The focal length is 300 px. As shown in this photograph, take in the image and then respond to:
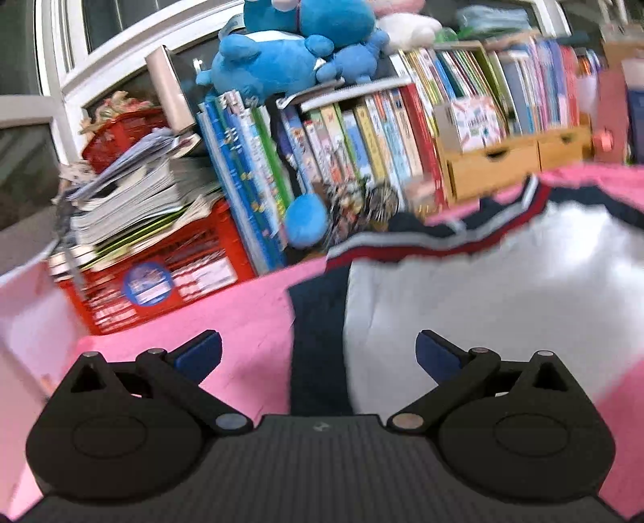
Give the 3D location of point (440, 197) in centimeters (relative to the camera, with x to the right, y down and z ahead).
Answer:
(20.9, -11.2, 49.3)

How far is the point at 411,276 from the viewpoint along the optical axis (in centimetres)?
26.0

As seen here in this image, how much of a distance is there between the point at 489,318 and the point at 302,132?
38.4 centimetres

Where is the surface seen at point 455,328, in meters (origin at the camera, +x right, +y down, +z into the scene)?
(0.099, 0.050, 0.204)

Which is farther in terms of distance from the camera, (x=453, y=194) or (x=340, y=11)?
(x=453, y=194)

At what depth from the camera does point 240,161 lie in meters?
0.420

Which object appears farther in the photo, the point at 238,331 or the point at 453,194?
the point at 453,194

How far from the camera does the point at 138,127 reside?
0.408 m

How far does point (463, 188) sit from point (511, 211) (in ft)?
0.600

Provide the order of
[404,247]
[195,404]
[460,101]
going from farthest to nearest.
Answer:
[460,101] > [404,247] > [195,404]

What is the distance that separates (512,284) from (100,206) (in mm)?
504

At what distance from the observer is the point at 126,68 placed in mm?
472

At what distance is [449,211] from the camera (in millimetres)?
484

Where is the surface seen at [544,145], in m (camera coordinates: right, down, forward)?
(0.465, -0.242, 0.466)

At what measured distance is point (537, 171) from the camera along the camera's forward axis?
487mm

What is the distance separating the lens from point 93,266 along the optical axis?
34.5 cm

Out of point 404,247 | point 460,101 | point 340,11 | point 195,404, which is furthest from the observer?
point 460,101

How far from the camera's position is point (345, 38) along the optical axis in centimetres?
40.9

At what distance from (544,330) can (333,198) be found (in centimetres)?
37.3

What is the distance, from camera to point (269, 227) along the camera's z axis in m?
0.463

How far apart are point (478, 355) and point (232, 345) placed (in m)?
0.293

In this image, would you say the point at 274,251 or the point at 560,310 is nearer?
the point at 560,310

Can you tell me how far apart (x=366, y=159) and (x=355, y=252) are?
0.251 metres
